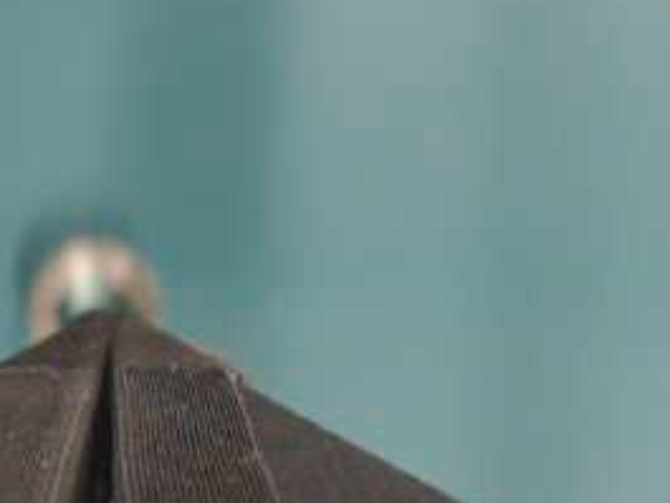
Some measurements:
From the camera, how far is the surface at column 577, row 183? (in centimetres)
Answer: 31.8
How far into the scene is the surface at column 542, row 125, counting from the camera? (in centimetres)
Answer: 31.8
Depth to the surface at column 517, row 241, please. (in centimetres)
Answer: 31.4
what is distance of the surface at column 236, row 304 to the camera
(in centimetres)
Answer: 30.3
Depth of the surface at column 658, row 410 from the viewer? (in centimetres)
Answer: 31.9
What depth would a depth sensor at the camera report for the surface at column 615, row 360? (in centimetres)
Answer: 31.7
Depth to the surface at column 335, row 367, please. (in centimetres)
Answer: 30.6
